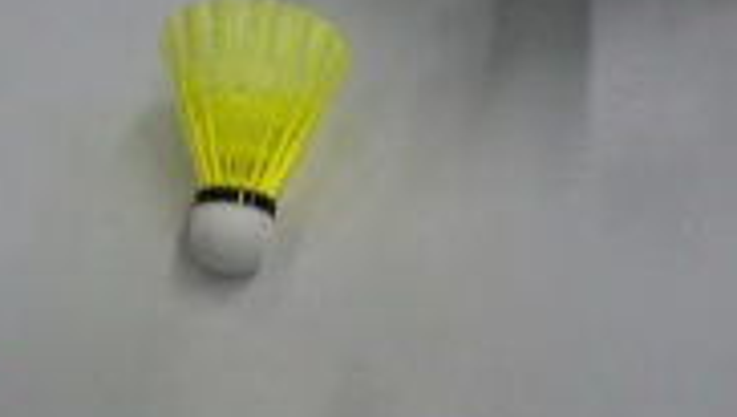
> How far is the shuttlecock from where the picture was taken, in centimetres? Roughly is fine. Leave out the unit. It may not be in the frame, in which case answer not visible.
28
> What's the distance from my viewpoint to the spot at pixel x=682, y=139, in centimetres? Roughly is fine. Leave out the unit.
33
